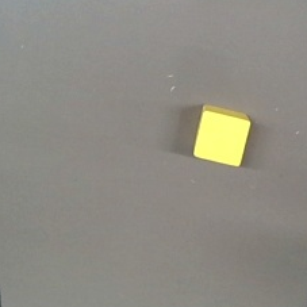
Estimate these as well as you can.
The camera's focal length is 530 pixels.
The picture puts the surface at (37, 149) at a depth of 0.604 m.
Measured in 3D, the distance from the surface at (156, 4) to the yellow block at (222, 138) is 0.161 m.
The surface at (242, 142) sits 0.534 m from the camera.
The camera's distance to the yellow block at (222, 138) comes out to 0.535 m.
Between the surface at (37, 149) and the surface at (167, 218), the distance is 0.167 m.
The depth of the surface at (156, 4) is 0.555 m.
The depth of the surface at (167, 218) is 0.610 m.
